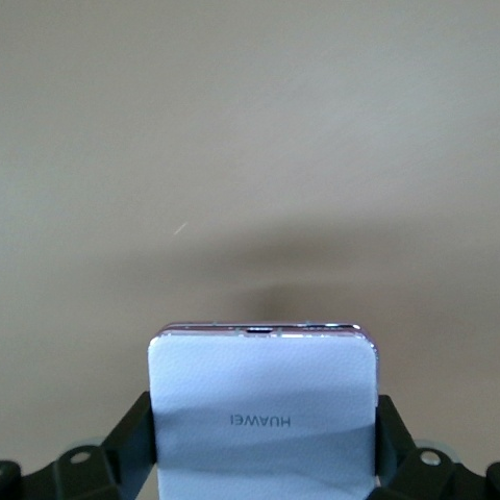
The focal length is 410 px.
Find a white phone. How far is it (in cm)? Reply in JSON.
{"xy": [264, 406], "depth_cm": 13.5}
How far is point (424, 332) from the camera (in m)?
0.276
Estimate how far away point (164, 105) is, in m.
0.255
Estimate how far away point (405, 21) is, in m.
0.241
